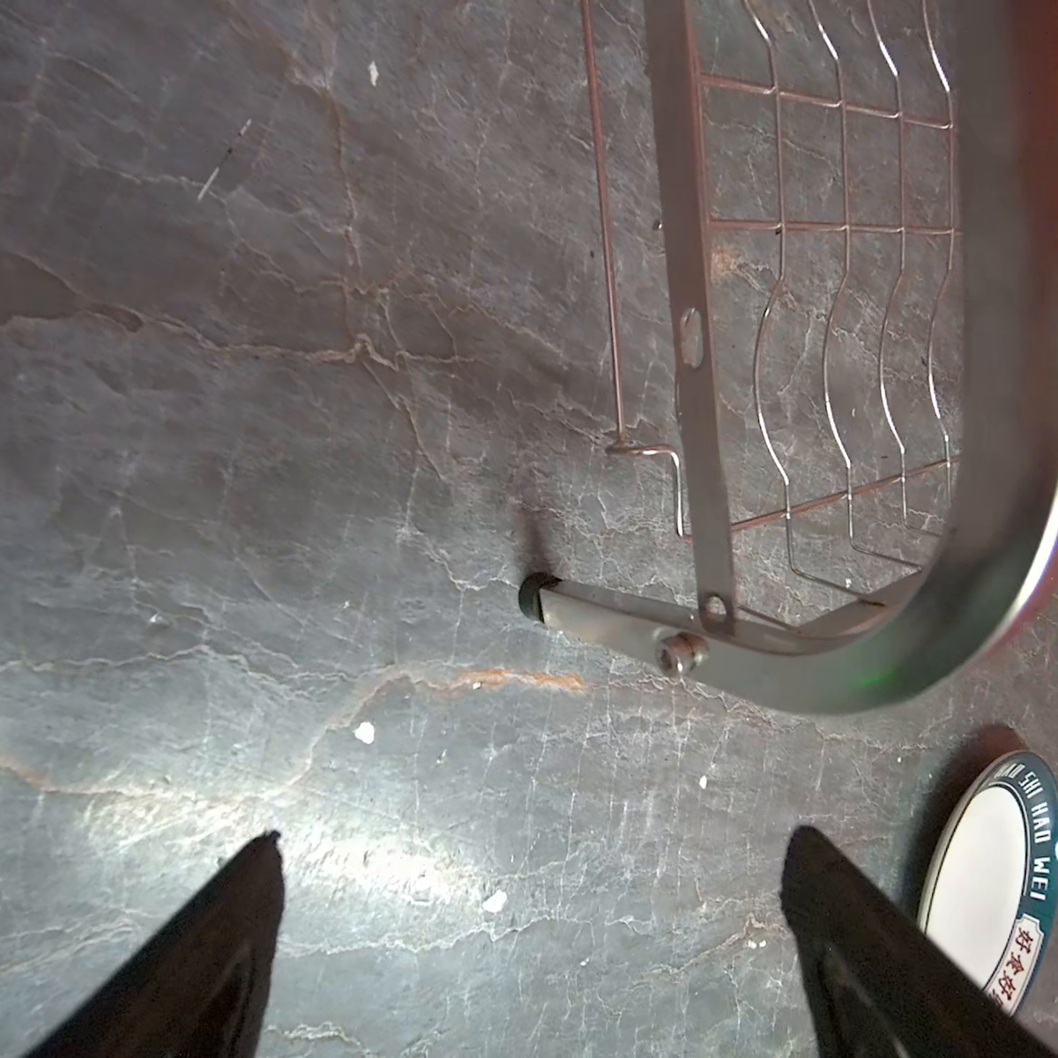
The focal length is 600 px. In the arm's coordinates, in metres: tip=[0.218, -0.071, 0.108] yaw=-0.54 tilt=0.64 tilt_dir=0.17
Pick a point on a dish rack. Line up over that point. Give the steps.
Dish rack: at (819, 141)
Where the gripper would land: (363, 684)
Error right in the image ≈ 0.208 m
Error up in the image ≈ 0.201 m
Image right, in the arm's axes = (cos(yaw), sin(yaw)) = (cos(-0.54), sin(-0.54)) = (0.858, -0.514)
Image up, in the arm's axes = (-sin(yaw), cos(yaw)) = (0.514, 0.858)
Move = error right * image right + error up * image up = 0.208 * (0.858, -0.514) + 0.201 * (0.514, 0.858) = (0.282, 0.066) m
Goal = tip + move = (0.218, -0.071) + (0.282, 0.066) = (0.500, -0.005) m
Distance to move = sqrt(0.282^2 + 0.066^2) = 0.290 m
Already lined up (within 0.02 m)? 0.290 >= 0.02, so no
